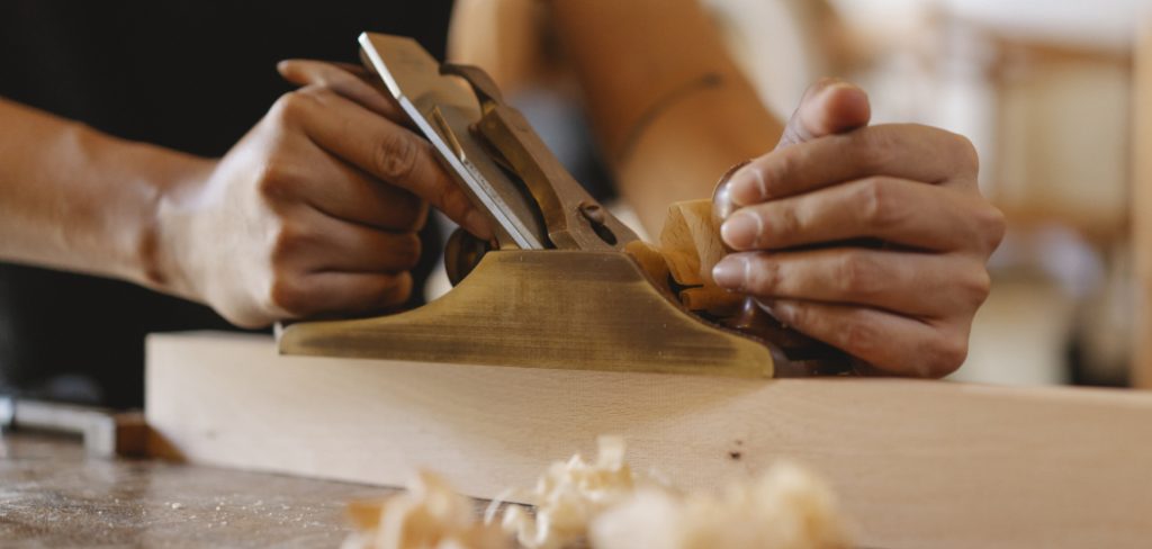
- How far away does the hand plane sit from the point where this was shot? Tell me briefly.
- Maybe 22.9 inches.
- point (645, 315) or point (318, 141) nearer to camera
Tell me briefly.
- Pretty sure it's point (645, 315).
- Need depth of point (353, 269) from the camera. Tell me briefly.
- It's roughly 26.1 inches from the lens.
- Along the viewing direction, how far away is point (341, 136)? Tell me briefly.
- Around 25.4 inches.
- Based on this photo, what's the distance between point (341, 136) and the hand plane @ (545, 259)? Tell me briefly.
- About 4.6 inches, straight-line.
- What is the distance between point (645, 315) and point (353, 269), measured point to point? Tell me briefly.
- About 6.2 inches apart.
